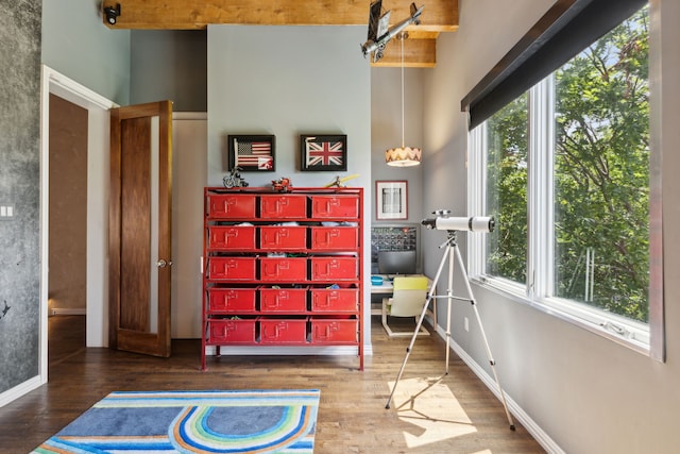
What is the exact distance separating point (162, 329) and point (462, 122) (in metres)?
3.45

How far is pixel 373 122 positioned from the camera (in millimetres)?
4805

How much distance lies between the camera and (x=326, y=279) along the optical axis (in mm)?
3051

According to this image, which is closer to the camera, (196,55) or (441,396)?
(441,396)

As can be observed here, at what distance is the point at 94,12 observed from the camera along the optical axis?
3.33 meters

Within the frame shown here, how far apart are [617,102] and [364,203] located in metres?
2.04

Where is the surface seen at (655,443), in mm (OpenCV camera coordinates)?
(1178, 810, 1307)

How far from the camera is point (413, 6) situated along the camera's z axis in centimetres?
222

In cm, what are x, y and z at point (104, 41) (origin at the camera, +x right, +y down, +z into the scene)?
(-234, -184, 348)

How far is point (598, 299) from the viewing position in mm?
1717

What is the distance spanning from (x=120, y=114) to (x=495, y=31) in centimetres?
351

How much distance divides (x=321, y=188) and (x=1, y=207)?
7.44 ft

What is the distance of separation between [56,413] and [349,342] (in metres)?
2.11

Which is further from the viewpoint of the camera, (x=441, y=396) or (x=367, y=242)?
(x=367, y=242)

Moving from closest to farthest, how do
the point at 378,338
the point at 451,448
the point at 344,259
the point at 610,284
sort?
1. the point at 610,284
2. the point at 451,448
3. the point at 344,259
4. the point at 378,338

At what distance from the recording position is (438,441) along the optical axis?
2027mm

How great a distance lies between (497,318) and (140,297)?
10.8 feet

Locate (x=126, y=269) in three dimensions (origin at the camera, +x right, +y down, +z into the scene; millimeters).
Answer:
(-2150, 429, 3527)

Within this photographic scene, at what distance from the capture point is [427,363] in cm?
317

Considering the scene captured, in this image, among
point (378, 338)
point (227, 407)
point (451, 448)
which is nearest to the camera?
point (451, 448)

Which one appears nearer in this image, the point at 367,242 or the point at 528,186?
the point at 528,186

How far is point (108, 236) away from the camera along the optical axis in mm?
3578

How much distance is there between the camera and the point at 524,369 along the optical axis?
2217 millimetres
